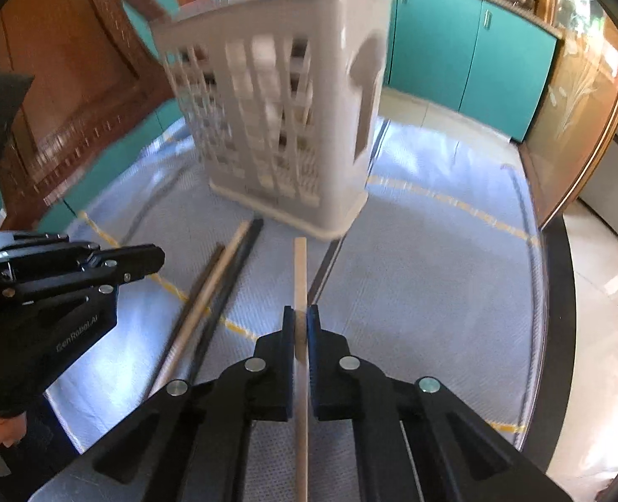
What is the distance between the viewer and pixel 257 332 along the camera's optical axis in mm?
154

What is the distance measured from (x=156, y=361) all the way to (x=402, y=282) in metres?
0.177

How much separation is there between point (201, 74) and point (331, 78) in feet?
0.282

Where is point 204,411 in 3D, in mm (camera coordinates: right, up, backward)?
(-30, -47, -61)

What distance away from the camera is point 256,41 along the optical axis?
90 mm

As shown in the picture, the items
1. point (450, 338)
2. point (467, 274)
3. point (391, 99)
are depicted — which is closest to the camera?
point (450, 338)

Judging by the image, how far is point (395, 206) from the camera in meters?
0.208

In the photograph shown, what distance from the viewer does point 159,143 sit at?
268mm

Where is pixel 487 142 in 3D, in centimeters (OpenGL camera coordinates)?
(98.7, 59.3, -108.4)

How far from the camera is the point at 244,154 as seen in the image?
16.7cm

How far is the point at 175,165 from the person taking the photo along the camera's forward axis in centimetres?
25.3

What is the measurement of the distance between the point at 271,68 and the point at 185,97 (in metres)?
0.087

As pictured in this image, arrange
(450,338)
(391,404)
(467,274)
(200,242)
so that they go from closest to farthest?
(391,404), (450,338), (467,274), (200,242)

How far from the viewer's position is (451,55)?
3.034ft

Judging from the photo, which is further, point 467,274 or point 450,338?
point 467,274

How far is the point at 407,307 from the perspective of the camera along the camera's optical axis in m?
0.159

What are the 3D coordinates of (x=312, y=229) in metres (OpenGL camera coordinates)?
(0.003, 0.016, -0.193)

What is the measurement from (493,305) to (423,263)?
66mm

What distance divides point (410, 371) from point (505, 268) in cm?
12.2

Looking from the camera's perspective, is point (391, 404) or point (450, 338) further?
point (450, 338)

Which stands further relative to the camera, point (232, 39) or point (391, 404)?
point (232, 39)

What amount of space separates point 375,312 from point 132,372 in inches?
6.82

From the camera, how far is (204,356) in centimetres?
14.5
